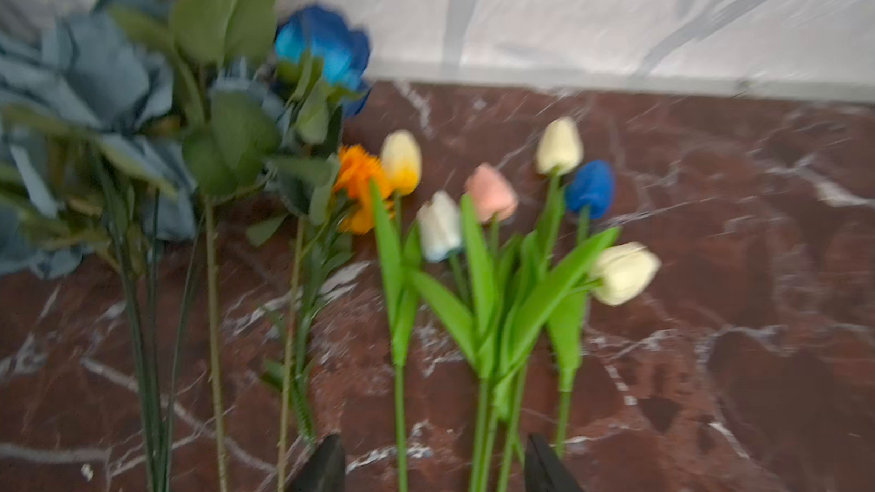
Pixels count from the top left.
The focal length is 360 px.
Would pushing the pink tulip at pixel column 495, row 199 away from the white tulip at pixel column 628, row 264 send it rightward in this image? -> No
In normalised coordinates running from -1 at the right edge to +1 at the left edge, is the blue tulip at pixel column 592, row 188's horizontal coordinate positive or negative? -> Negative
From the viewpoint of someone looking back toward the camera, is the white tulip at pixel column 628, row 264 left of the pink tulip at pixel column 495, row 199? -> Yes
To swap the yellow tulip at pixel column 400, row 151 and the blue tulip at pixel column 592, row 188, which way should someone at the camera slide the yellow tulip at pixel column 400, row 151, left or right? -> Right
